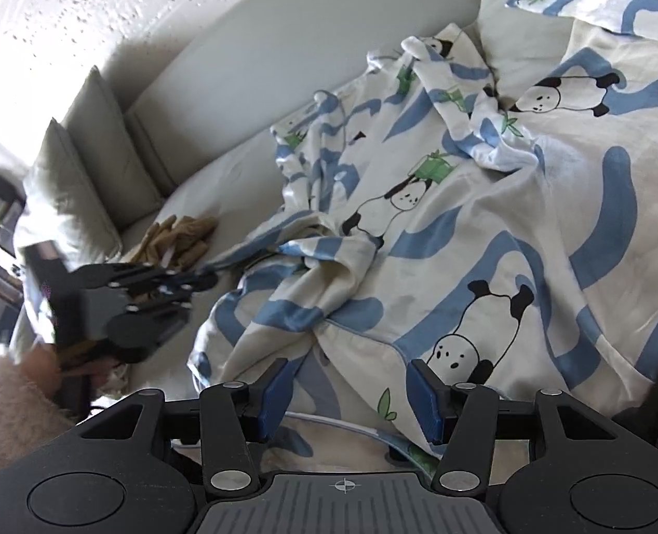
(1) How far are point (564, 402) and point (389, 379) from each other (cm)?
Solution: roughly 15.8 centimeters
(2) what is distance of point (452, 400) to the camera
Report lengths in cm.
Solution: roughly 9.2 centimeters
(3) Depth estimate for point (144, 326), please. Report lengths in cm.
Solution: roughly 27.8 centimeters
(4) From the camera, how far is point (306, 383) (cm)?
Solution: roughly 27.1 centimeters
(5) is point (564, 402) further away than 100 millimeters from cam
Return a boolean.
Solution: false
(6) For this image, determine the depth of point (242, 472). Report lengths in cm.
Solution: roughly 6.0 centimeters
